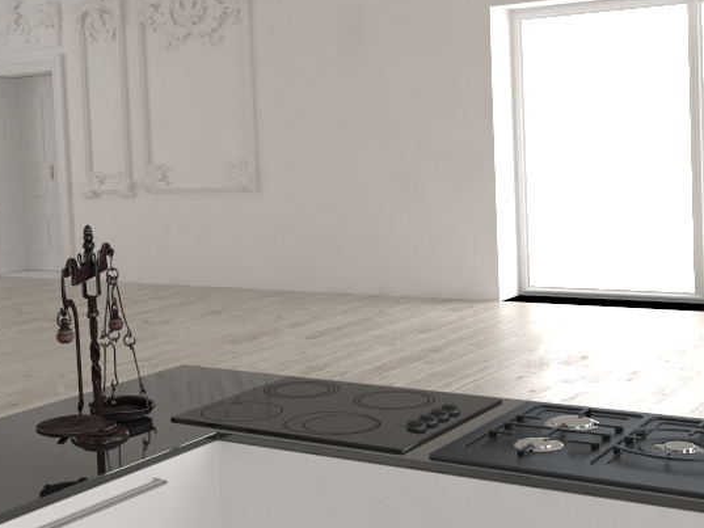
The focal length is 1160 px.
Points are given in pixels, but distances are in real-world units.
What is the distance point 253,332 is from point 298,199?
251 centimetres

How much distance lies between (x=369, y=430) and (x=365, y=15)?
28.3 feet

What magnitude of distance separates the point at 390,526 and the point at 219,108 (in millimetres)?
9707

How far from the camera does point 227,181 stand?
11846 millimetres

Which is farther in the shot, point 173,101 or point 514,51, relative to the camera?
point 173,101

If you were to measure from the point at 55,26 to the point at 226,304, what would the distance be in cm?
428

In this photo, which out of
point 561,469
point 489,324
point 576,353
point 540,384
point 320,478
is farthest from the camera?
point 489,324

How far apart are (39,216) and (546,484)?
12.7m

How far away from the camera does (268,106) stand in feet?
37.7

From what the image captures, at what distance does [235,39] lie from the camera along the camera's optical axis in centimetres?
1159

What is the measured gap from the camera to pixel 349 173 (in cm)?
1108

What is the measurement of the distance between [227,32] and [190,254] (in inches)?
93.7

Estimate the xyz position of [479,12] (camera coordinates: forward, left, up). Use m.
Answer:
(10.20, -1.11, 2.21)

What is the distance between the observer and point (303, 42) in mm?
11175

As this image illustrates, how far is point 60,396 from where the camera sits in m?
7.10

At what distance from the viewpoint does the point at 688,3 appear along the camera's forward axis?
9713 millimetres

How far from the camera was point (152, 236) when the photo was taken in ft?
40.9

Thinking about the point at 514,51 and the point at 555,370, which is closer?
the point at 555,370

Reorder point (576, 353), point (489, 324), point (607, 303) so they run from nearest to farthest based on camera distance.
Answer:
point (576, 353) → point (489, 324) → point (607, 303)

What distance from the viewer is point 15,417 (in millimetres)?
2827

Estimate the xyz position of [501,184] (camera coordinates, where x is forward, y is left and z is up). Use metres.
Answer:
(10.42, -1.32, 0.72)

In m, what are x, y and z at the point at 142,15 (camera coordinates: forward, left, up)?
(12.11, 2.23, 2.66)

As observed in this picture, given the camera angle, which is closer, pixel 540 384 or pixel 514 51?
pixel 540 384
